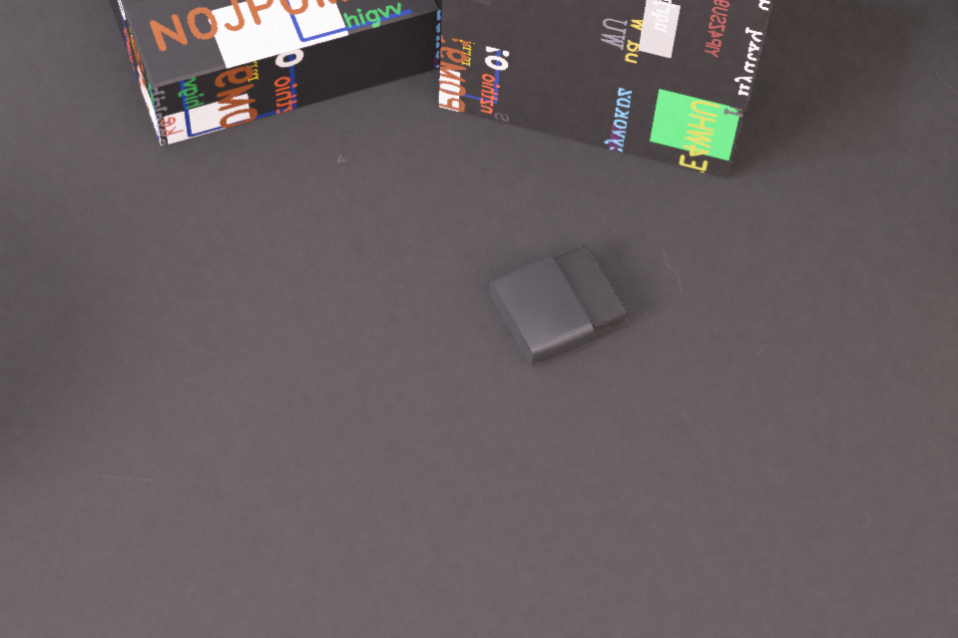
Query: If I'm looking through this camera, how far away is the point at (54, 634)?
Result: 22.6 inches, roughly.
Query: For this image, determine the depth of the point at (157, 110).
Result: It's roughly 24.9 inches from the lens.
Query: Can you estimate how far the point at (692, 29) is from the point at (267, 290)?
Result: I'd say 5.4 inches.
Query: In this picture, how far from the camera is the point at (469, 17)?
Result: The point at (469, 17) sits about 24.3 inches away.
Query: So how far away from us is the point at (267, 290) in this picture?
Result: 24.7 inches.
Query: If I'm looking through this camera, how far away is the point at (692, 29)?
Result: It's roughly 23.4 inches from the lens.
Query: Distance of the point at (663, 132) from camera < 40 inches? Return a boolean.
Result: True
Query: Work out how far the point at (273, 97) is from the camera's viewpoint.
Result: Estimated at 25.5 inches.
